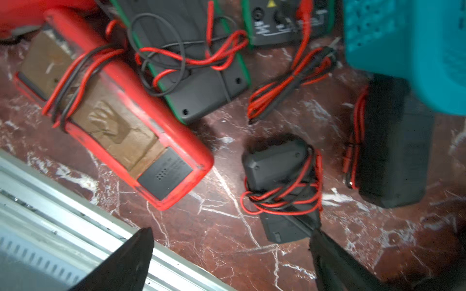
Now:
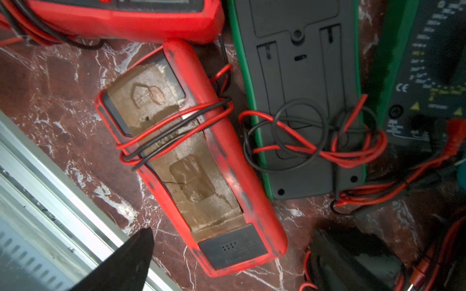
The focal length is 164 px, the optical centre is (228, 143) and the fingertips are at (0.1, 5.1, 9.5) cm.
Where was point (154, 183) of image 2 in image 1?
[83, 136]
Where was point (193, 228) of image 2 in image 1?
[128, 167]
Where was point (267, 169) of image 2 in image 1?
[163, 92]
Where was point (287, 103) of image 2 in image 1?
[162, 32]
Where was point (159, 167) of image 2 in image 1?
[81, 121]
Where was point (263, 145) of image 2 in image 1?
[157, 75]
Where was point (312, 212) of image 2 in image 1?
[240, 134]
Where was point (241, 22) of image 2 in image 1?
out of view
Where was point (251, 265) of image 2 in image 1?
[185, 186]
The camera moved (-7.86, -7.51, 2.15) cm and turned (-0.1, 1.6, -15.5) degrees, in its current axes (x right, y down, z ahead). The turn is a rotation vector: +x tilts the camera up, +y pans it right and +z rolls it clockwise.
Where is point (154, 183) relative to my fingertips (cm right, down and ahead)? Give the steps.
Same point in image 1: (83, 136)
Lens distortion: small
Corrected for the turn = (83, 136) rotated by (0.1, -1.6, 15.5) degrees = (82, 95)
Parallax in y = 95 - 183 = -88 px
Pixels from centre = 95 - 143 = -48 px
Depth = (focal length × move down - pixels from centre × move ahead) / parallax = (164 × (-7.51) - (-48) × 2.15) / (-88) = (-1231.64 - (-103.2)) / (-88) = -1128.44 / (-88) = 12.8 cm
Right of the camera ≈ -5.8 cm
Down from the camera ≈ 2.9 cm
Offset = (right, down, depth) - fingertips = (-5.8, 2.9, 12.8) - (0.1, 5.1, 9.5) = (-5.9, -2.2, 3.3) cm
Is that point where the fingertips would close? no
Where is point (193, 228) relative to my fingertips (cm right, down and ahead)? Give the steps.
Same point in image 1: (128, 167)
Lens distortion: small
Corrected for the turn = (128, 167) rotated by (0.1, -1.6, 15.5) degrees = (119, 138)
Parallax in y = 138 - 228 = -90 px
Pixels from centre = 138 - 143 = -5 px
Depth = (focal length × move down - pixels from centre × move ahead) / parallax = (164 × (-7.51) - (-5) × 2.15) / (-90) = (-1231.64 - (-10.75)) / (-90) = -1220.89 / (-90) = 13.6 cm
Right of the camera ≈ -2.9 cm
Down from the camera ≈ 6.6 cm
Offset = (right, down, depth) - fingertips = (-2.9, 6.6, 13.6) - (0.1, 5.1, 9.5) = (-3.0, 1.5, 4.1) cm
Is that point where the fingertips would close? no
